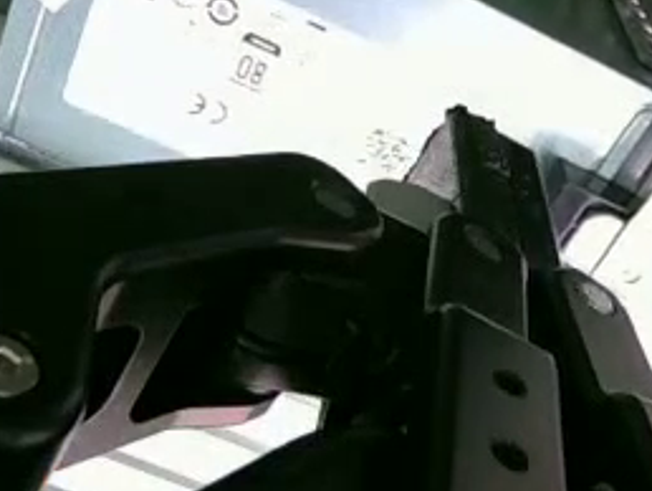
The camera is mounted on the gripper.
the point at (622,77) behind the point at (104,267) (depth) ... 0.115 m.
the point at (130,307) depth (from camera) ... 0.098 m.
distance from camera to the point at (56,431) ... 0.077 m.
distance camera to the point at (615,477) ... 0.098 m.
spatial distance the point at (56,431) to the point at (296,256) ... 0.040 m.
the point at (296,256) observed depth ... 0.110 m.
